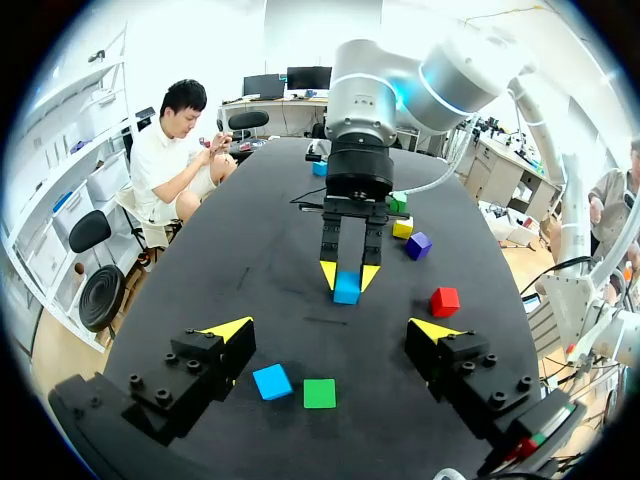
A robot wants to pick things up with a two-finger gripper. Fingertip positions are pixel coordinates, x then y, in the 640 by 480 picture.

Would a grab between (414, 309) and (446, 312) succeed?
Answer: No

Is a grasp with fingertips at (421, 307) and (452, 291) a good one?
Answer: Yes

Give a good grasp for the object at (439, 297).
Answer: [[419, 301], [461, 309]]

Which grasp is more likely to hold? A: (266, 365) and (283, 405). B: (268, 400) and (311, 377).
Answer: A

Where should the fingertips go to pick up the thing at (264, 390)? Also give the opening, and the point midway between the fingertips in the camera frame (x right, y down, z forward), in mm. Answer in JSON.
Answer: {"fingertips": [[267, 362], [285, 407]], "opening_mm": 55, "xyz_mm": [-57, 148, 182]}

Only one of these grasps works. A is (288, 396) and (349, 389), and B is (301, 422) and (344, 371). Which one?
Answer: B

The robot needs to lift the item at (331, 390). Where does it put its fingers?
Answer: [[304, 425], [335, 364]]

